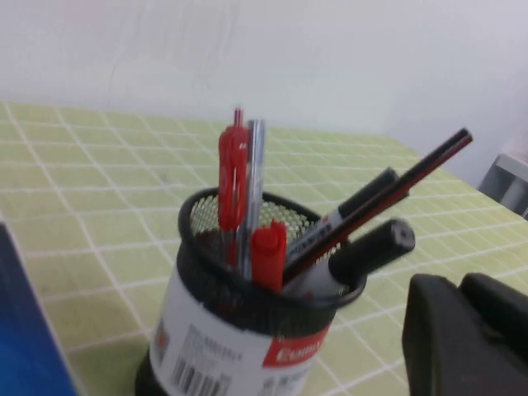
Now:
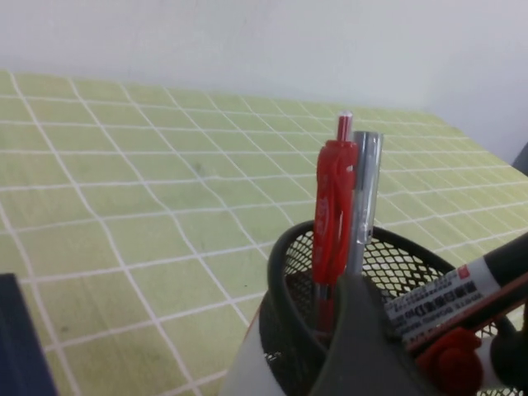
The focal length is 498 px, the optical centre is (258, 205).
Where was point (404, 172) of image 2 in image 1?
[354, 184]
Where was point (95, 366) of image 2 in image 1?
[67, 314]
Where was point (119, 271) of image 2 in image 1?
[90, 252]
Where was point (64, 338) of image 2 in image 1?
[44, 295]
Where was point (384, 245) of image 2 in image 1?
[279, 207]
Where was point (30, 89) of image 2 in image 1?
[21, 116]
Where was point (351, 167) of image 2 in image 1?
[244, 145]
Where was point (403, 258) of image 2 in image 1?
[293, 216]
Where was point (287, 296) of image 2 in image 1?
[189, 227]
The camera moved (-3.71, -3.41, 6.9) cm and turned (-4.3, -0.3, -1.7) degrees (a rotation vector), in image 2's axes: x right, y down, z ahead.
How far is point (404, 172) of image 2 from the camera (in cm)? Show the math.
In image 1: (354, 184)
Lens distortion: small
Corrected for the turn = (354, 184) rotated by (4.3, 0.3, 1.7) degrees = (358, 149)
Parallax in x = 358 - 404 = -46 px
Pixels from centre = 358 - 258 = 100 px
Depth = (focal length × move right - pixels from centre × move ahead) / parallax = (498 × (-3.71) - 100 × 6.9) / (-46) = (-1847.58 - 690) / (-46) = -2537.58 / (-46) = 55.2 cm
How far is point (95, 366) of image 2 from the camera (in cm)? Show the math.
In image 1: (67, 314)
Lens distortion: small
Corrected for the turn = (67, 314) rotated by (4.3, 0.3, 1.7) degrees = (70, 270)
Parallax in y = 270 - 366 = -96 px
Pixels from centre = 270 - 205 = 65 px
Depth = (focal length × move down - pixels from centre × move ahead) / parallax = (498 × (-3.41) - 65 × 6.9) / (-96) = (-1698.18 - 448.5) / (-96) = -2146.68 / (-96) = 22.4 cm
